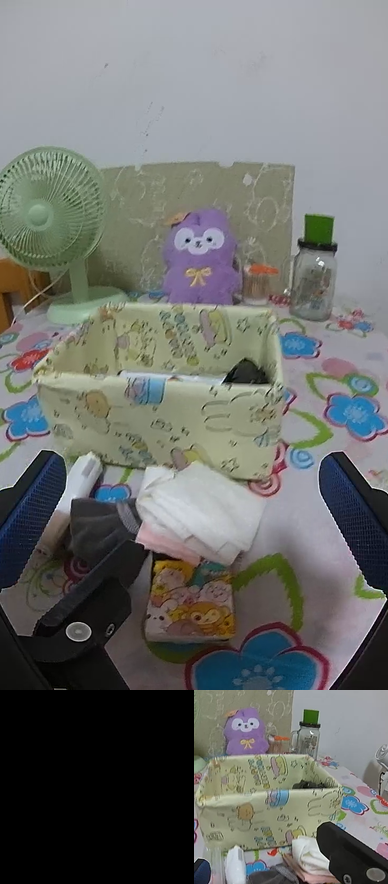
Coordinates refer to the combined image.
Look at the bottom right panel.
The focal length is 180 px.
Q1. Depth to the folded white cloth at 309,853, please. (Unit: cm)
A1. 16.7 cm.

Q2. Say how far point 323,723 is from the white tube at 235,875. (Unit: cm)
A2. 69.1 cm.

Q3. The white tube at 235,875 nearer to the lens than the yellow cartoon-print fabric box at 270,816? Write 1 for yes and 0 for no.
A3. 1

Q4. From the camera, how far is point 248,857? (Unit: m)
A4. 0.234 m.

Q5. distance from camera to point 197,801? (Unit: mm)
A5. 179 mm.

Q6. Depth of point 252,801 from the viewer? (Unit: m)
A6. 0.198 m.

